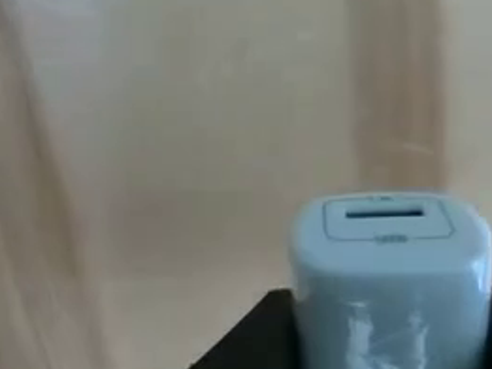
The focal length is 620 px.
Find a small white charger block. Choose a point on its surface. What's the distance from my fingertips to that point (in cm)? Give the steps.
Where the fingertips would meet: at (398, 326), depth ~ 10.9 cm
Small white charger block: at (391, 249), depth ~ 8.6 cm
Forward = object depth - fingertip depth = 8.6 - 10.9 = -2.3 cm
Right of the fingertips ~ -0.3 cm
Down from the fingertips ~ -1.5 cm
Straight-line distance = sqrt(forward**2 + right**2 + down**2) = sqrt((-2.3)**2 + (-0.3)**2 + (-1.5)**2) = 2.8 cm
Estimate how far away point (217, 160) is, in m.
0.118
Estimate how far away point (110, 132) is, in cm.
11.2
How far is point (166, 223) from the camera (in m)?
0.120
